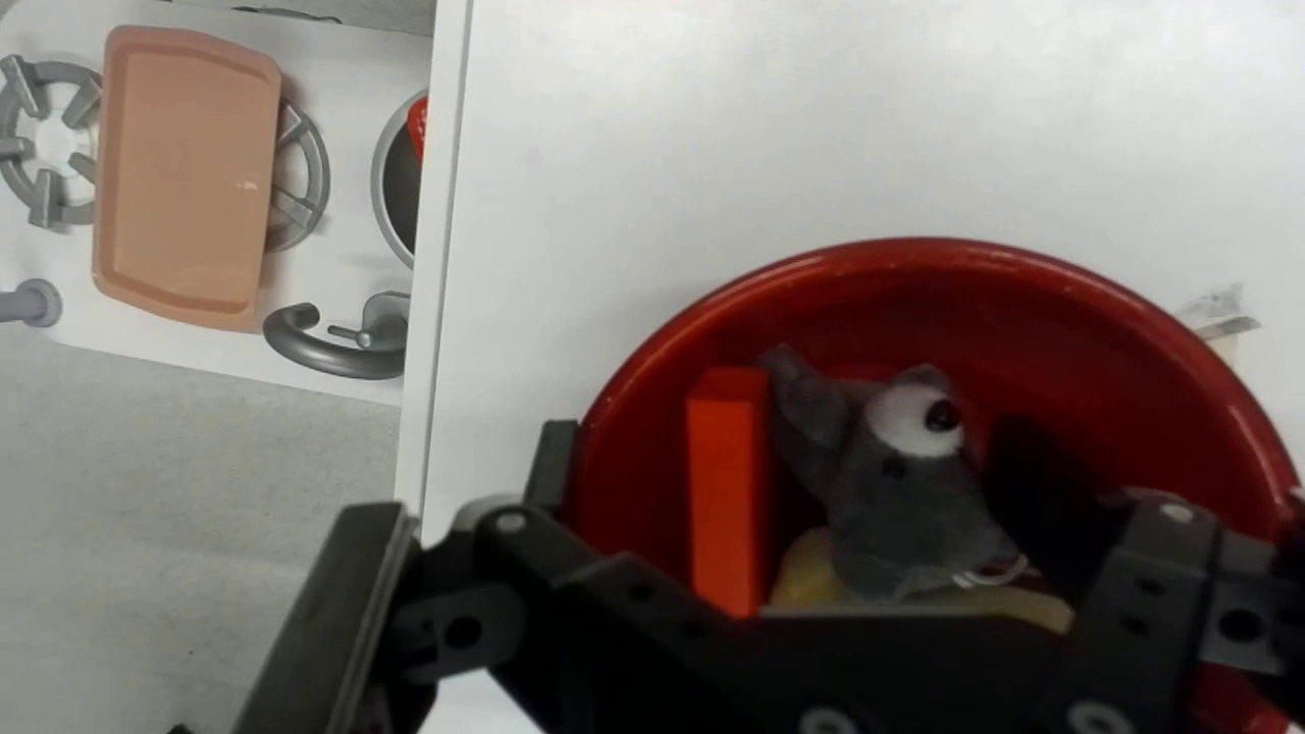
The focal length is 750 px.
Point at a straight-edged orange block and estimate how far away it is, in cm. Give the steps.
Position in the image: (727, 488)
Opposite edges: (687, 492), (767, 491)
Apparent size = sqrt((767 - 687)**2 + (492 - 491)**2) = 80 px
True size ~ 1.9 cm
Depth = focal length * true size / apparent size = 750 * 1.9 / 80 = 17.8 cm
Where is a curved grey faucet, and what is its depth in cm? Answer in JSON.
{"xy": [340, 359], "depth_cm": 47.8}
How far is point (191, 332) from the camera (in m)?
0.644
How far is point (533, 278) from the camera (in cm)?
21.7
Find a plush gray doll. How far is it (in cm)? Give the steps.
Position in the image: (903, 520)
Opposite edges: (815, 497), (965, 433)
Apparent size = sqrt((965 - 815)**2 + (497 - 433)**2) = 163 px
True size ~ 3.8 cm
Depth = focal length * true size / apparent size = 750 * 3.8 / 163 = 17.5 cm
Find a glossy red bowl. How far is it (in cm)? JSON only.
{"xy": [1081, 346], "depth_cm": 16.6}
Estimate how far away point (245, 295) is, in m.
0.615
